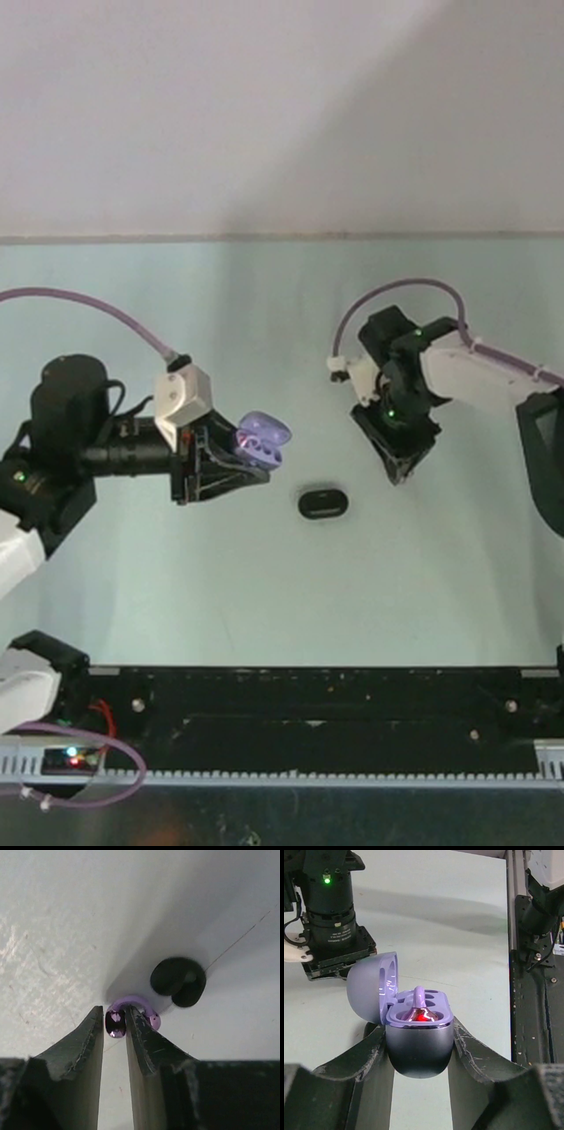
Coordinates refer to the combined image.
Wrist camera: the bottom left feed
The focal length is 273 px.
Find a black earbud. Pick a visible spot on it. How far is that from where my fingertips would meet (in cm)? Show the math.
Where the fingertips would meet: pixel (114, 1010), depth ≈ 14.9 cm
Black earbud: pixel (177, 981), depth ≈ 12.0 cm
Ahead = object depth - fingertip depth = 12.0 - 14.9 = -2.9 cm
Right of the fingertips ≈ 2.8 cm
Down from the fingertips ≈ -1.6 cm
Total distance = sqrt(ahead^2 + right^2 + down^2) = sqrt((-2.9)^2 + 2.8^2 + (-1.6)^2) = 4.3 cm
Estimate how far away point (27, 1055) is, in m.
0.208
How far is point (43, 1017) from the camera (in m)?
0.171
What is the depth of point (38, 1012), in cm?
16.9
